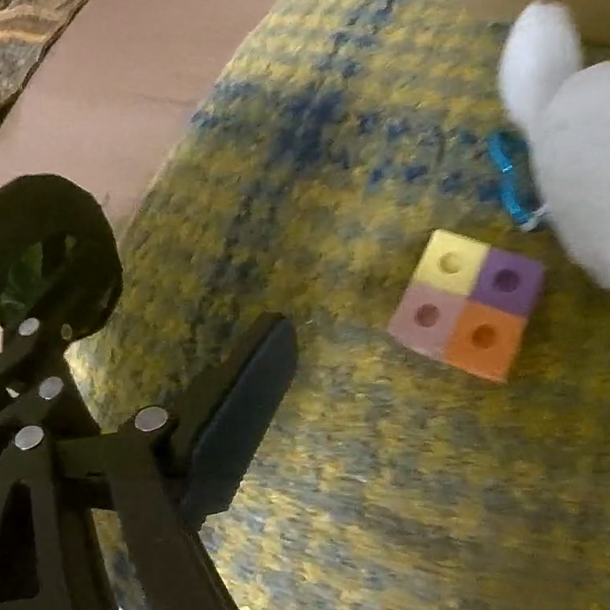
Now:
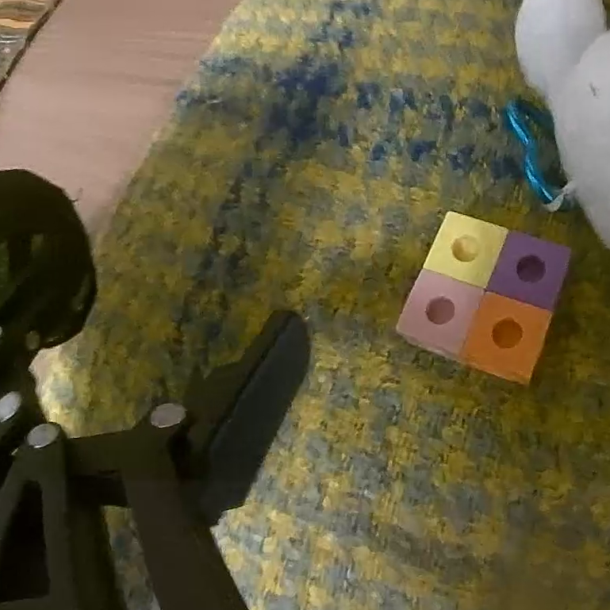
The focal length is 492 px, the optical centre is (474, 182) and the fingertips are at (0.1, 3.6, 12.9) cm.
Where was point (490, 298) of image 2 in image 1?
[471, 306]
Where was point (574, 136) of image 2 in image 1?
[548, 164]
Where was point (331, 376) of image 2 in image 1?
[330, 373]
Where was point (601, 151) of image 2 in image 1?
[571, 179]
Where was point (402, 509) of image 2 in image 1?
[390, 493]
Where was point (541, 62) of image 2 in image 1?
[521, 97]
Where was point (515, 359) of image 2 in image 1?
[492, 361]
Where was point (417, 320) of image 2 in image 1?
[407, 325]
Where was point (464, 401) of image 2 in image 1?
[447, 397]
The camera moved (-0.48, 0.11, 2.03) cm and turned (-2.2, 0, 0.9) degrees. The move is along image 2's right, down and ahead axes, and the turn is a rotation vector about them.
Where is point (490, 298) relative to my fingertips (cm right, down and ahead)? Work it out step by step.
Same point in image 1: (471, 306)
Lens distortion: small
Corrected for the turn = (471, 306) rotated by (2.2, 0, -0.9) degrees = (473, 286)
Shift in x = 473 - 490 = -17 px
Pixels from centre = 473 - 474 = -1 px
Depth = (focal length · move right - pixels from centre · move ahead) / shift = (492 · (-0.48) - (-1) · 2.03) / (-17) = (-236.16 - (-2.03)) / (-17) = -234.13 / (-17) = 13.8 cm
Right of the camera = (x - centre x) · depth / focal length = (490 - 474) · 13.8 / 492 = 0.4 cm
Down from the camera = (y - centre y) · depth / focal length = (298 - 182) · 13.8 / 492 = 3.3 cm
Offset = (right, down, depth) - fingertips = (0.4, 3.3, 13.8) - (0.1, 3.6, 12.9) = (0.3, -0.3, 0.9) cm
Would the fingertips close on that exact spot? maybe
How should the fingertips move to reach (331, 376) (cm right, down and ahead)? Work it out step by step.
Same point in image 1: (330, 373)
Lens distortion: large, but it mostly cancels out here
Corrected for the turn = (330, 373) rotated by (2.2, 0, -0.9) degrees = (335, 354)
Shift in y = 354 - 376 = -22 px
Pixels from centre = 354 - 182 = 172 px
Depth = (focal length · move down - pixels from centre · move ahead) / shift = (492 · 0.11 - 172 · 2.03) / (-22) = (54.12 - 349.16) / (-22) = -295.04 / (-22) = 13.4 cm
Right of the camera ≈ -4.3 cm
Down from the camera ≈ 5.8 cm
Offset = (right, down, depth) - fingertips = (-4.3, 5.8, 13.4) - (0.1, 3.6, 12.9) = (-4.4, 2.2, 0.5) cm
Would the fingertips close on that exact spot? no
